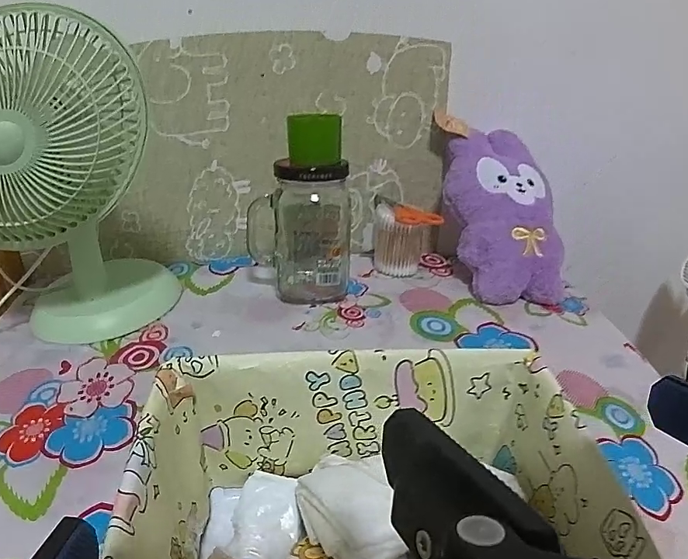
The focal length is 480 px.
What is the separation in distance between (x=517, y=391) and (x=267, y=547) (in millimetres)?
154

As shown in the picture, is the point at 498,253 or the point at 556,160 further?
the point at 556,160

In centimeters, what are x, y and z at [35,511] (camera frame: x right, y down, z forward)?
(-19.3, 13.8, 22.7)

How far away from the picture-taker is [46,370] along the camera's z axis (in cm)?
36.6

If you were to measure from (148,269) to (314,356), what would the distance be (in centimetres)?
35.7

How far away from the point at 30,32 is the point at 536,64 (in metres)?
0.57

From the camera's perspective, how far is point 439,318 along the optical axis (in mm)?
473

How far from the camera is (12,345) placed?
40.3 cm

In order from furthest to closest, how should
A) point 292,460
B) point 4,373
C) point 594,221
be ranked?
point 594,221 > point 4,373 > point 292,460

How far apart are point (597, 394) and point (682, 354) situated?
0.68 meters

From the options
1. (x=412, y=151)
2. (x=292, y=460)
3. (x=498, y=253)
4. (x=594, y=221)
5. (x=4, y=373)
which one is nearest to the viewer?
(x=292, y=460)

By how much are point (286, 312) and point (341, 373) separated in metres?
0.25

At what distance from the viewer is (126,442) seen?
294mm

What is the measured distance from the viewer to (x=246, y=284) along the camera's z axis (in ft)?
1.73

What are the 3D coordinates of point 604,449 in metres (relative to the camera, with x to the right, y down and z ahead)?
(0.204, 0.115, 0.311)

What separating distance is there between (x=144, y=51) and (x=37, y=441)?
1.431ft

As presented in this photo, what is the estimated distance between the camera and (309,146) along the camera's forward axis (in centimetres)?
43.6

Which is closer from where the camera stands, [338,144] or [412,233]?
[338,144]

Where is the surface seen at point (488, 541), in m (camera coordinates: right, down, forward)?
(0.022, 0.036, 0.059)

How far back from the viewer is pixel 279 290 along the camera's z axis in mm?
491

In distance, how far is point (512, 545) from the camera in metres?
0.06

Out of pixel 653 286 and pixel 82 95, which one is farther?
pixel 653 286

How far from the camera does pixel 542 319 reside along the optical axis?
0.49 metres
